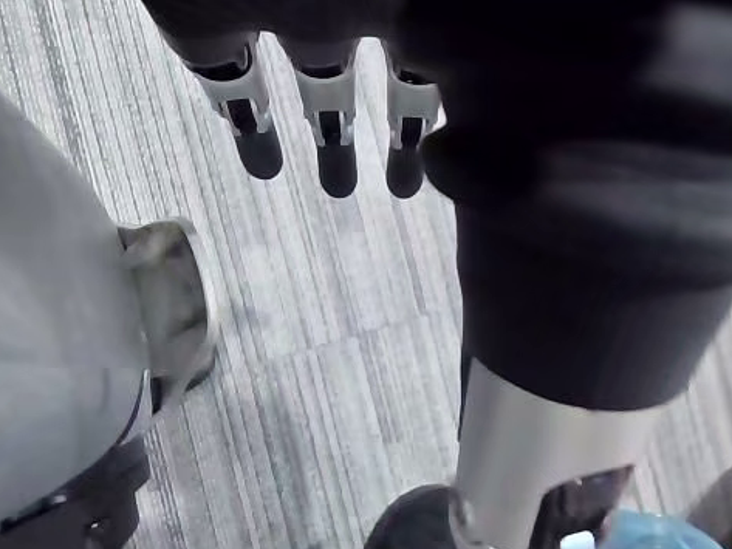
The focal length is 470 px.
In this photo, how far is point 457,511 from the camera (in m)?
0.10

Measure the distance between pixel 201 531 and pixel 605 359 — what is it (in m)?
0.41

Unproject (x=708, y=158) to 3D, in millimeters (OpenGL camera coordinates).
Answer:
(39, 13, -49)

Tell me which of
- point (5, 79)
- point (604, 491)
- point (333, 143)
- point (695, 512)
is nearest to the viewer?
point (604, 491)

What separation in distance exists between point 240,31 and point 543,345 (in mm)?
72

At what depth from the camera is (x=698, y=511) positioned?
649 millimetres

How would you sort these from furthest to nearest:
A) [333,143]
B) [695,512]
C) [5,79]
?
[695,512] → [5,79] → [333,143]

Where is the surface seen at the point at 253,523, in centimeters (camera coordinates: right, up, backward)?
(-9.0, -20.2, -40.2)

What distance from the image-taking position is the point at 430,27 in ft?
0.18

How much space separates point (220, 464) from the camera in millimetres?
397

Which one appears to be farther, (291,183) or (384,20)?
(291,183)

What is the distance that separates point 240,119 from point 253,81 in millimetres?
20

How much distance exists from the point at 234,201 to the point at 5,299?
0.816 ft

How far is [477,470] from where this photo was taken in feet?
0.28

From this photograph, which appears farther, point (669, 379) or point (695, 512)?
point (695, 512)

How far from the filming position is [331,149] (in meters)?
0.16

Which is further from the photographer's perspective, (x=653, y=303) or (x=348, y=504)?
(x=348, y=504)

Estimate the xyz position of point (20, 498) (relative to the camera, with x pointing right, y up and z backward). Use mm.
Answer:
(-115, -75, -174)

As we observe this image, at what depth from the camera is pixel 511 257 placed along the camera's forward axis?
6.2 centimetres

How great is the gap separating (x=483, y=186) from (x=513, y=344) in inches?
0.98

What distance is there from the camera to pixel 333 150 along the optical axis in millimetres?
157

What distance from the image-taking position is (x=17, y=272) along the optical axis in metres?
0.20

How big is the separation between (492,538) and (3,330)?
0.18 metres
